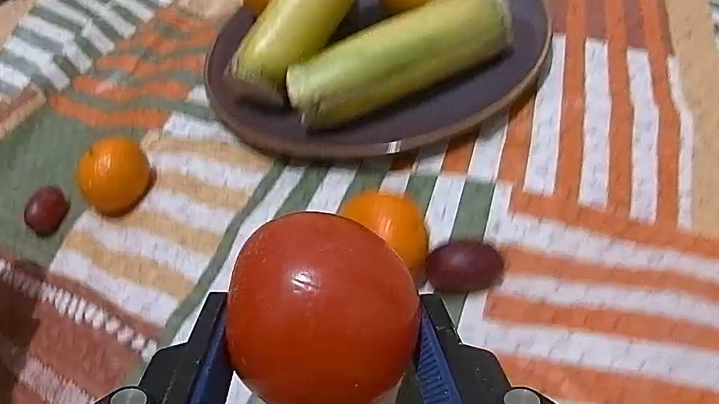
If the small orange near (115, 173) were pushed toward the left edge of the photo, would it get horizontally farther from the dark round fruit near (460, 266)?
a) yes
b) no
a
If this photo were flipped horizontally, which side of the dark round fruit near (460, 266) would the small orange near (115, 173) appear on, left or right?
a) left
b) right
b
Using the usual image convention with the origin at the top-left corner, which has a smaller row index: the small orange near (115, 173) or the dark round fruit near (460, 266)?
a) the dark round fruit
b) the small orange
b
